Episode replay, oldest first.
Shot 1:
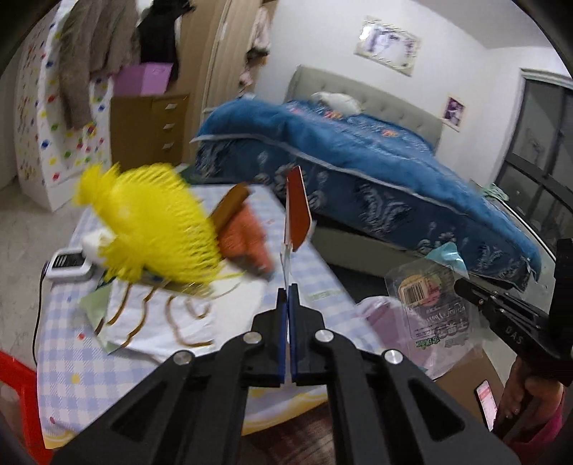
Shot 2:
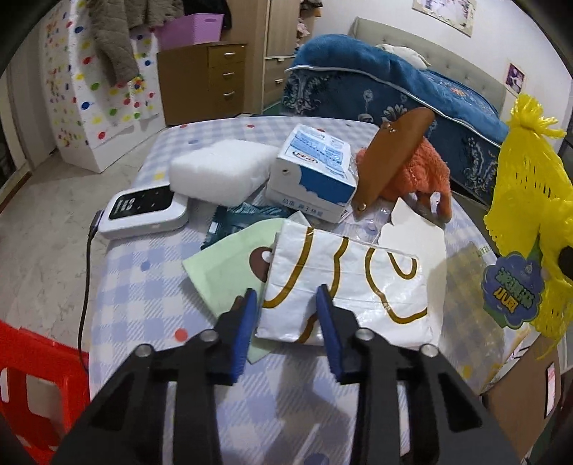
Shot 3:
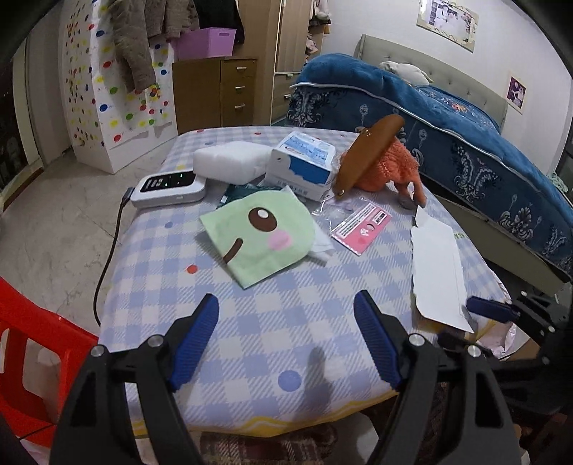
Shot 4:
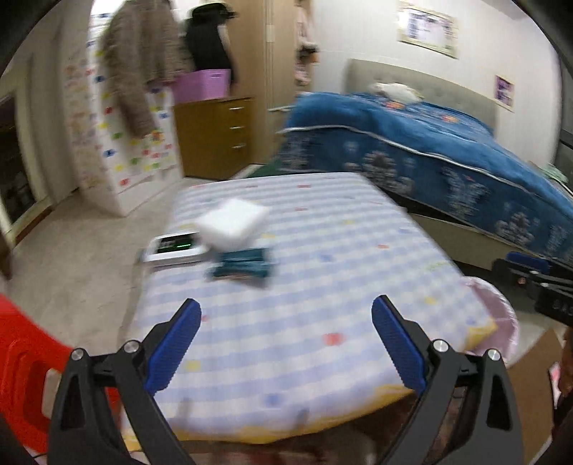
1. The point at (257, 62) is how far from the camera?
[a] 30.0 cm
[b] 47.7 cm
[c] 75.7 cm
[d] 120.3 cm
[d]
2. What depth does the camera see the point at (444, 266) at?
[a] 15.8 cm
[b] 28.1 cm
[b]
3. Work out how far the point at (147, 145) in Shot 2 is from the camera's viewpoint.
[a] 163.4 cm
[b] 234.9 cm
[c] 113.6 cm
[c]
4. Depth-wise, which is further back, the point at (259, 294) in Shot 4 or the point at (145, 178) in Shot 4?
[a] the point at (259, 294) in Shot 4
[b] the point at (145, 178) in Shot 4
[b]
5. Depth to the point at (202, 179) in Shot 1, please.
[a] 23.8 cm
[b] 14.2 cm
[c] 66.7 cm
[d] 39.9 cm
[c]
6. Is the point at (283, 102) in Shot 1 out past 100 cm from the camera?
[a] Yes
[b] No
[a]
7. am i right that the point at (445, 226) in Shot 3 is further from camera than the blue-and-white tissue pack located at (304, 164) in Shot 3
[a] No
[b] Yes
[b]
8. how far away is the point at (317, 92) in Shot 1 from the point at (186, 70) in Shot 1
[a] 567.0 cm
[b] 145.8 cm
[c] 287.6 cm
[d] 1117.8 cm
[b]
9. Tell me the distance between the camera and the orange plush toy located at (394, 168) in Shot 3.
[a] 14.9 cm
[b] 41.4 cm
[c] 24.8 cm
[c]
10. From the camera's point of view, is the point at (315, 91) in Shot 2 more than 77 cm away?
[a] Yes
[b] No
[b]
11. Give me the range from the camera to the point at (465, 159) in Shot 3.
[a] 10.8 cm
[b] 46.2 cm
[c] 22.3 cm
[b]
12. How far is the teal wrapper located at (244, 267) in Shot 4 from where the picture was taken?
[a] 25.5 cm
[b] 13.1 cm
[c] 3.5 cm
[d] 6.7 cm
[a]
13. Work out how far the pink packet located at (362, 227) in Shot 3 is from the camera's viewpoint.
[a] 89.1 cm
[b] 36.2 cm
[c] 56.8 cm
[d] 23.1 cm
[d]
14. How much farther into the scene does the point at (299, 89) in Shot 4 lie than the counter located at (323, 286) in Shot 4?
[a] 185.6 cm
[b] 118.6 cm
[a]
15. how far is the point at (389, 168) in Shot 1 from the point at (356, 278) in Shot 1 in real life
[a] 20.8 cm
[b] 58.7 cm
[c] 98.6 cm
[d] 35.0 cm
[b]
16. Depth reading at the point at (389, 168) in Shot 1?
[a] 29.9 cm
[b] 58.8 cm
[b]
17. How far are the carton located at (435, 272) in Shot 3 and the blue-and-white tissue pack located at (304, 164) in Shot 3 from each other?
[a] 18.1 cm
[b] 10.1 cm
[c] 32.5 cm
[a]
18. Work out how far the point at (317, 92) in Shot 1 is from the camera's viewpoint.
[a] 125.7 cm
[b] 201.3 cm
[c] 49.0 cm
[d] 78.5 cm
[b]
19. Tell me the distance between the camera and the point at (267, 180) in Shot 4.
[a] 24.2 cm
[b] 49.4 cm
[b]
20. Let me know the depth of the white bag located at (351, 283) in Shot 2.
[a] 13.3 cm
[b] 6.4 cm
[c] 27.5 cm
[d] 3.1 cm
[a]
